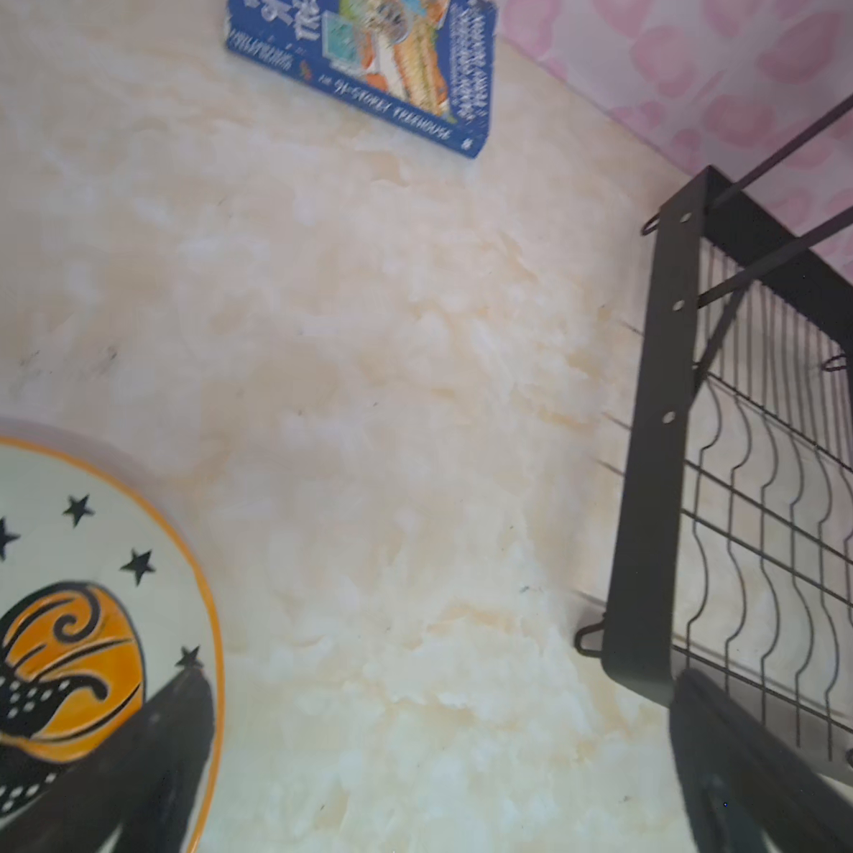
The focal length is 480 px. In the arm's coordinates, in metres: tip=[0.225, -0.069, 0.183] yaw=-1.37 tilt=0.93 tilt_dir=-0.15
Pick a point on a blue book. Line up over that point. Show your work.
Blue book: pixel (394, 52)
Spot straight below the gripper: (280, 661)
Offset right in the picture ≈ 0.031 m
Offset up in the picture ≈ 0.392 m
Picture right, in the arm's axes = (cos(yaw), sin(yaw)) = (cos(-1.37), sin(-1.37)) = (0.199, -0.980)
Picture up, in the arm's axes = (-sin(yaw), cos(yaw)) = (0.980, 0.199)
Move = offset right * picture right + offset up * picture up = 0.031 * (0.199, -0.980) + 0.392 * (0.980, 0.199) = (0.390, 0.048) m
Goal = tip + move = (0.225, -0.069) + (0.390, 0.048) = (0.615, -0.021) m
Distance to move = sqrt(0.390^2 + 0.048^2) = 0.393 m
Already lined up (within 0.02 m)? 0.393 >= 0.02, so no
